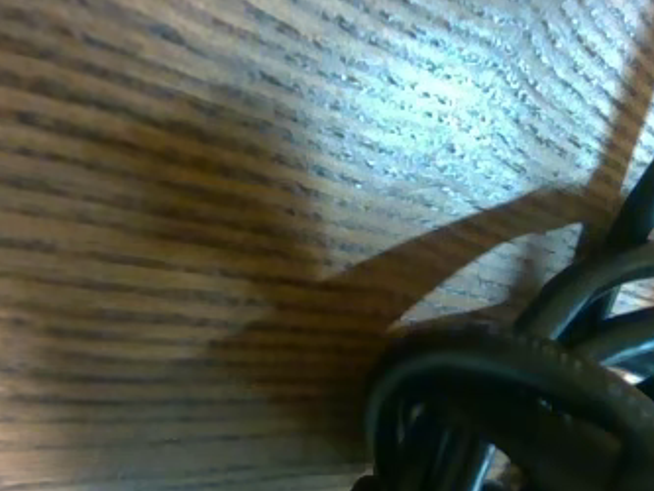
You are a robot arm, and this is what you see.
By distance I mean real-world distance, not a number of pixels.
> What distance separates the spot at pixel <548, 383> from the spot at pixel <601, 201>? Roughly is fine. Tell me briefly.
It comes to 4 cm.
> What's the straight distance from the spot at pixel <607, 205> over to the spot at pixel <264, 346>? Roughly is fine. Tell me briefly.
Looks like 5 cm.
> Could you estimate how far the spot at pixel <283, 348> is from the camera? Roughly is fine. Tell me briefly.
Its depth is about 8 cm.
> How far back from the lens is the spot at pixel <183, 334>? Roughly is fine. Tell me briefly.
It's roughly 7 cm from the lens.
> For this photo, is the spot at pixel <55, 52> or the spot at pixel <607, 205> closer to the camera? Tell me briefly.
The nearer one is the spot at pixel <55, 52>.
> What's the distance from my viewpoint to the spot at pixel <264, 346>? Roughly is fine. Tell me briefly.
Looks like 7 cm.
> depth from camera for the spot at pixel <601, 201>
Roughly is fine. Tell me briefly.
Approximately 9 cm.
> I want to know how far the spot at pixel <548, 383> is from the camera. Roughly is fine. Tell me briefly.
It's about 6 cm away.
